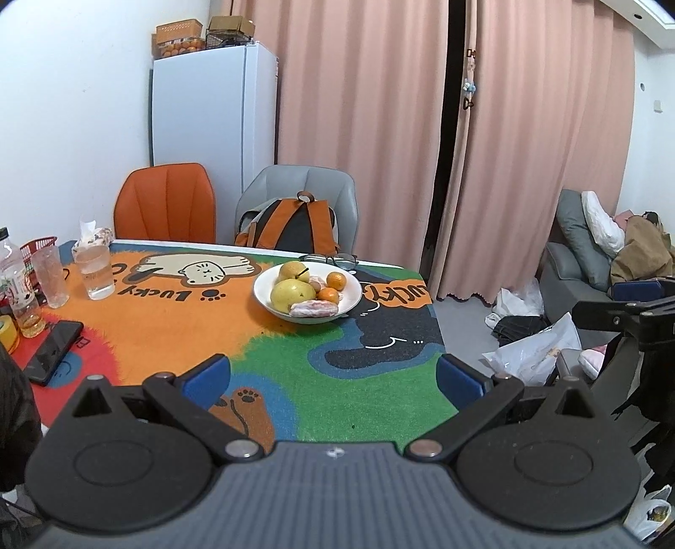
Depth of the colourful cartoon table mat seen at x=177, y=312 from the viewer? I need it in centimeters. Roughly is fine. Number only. 55
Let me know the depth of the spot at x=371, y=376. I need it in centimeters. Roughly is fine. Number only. 45
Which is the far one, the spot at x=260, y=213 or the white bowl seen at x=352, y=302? spot at x=260, y=213
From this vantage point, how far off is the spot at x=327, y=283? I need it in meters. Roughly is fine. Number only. 0.63
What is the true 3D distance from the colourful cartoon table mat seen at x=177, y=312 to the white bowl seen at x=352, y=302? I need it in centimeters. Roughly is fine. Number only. 34
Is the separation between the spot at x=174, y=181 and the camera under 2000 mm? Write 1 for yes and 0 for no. 1
